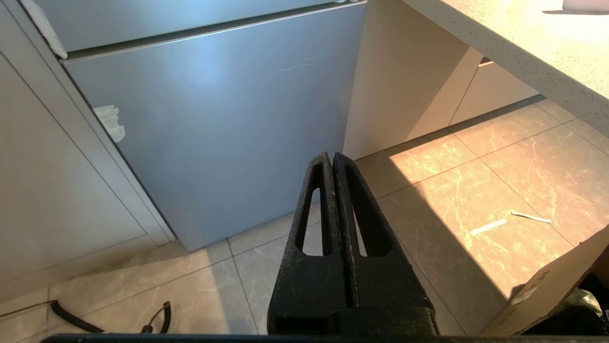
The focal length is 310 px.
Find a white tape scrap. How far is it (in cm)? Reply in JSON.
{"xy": [106, 112], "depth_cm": 61.7}
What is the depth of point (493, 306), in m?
1.06
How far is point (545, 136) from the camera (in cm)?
154.6
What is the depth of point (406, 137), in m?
1.36
